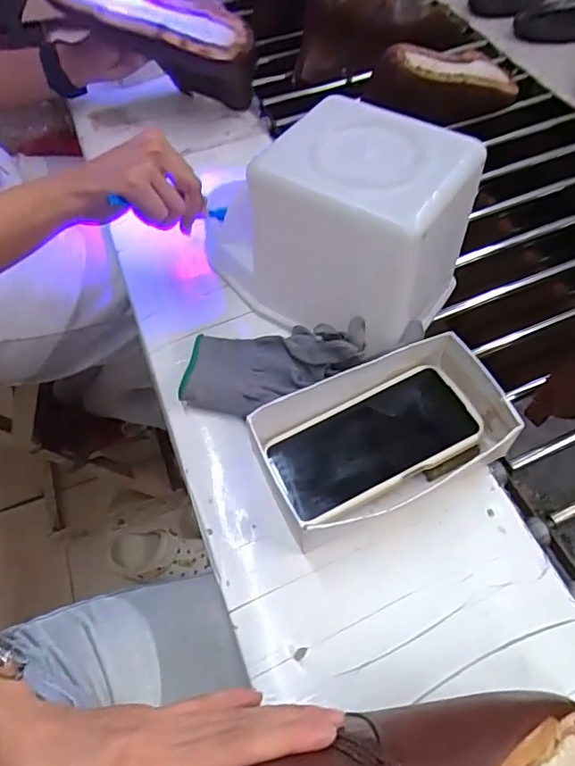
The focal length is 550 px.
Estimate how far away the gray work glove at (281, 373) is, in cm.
47.7
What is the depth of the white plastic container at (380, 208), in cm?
47.9
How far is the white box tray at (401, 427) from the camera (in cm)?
44.0
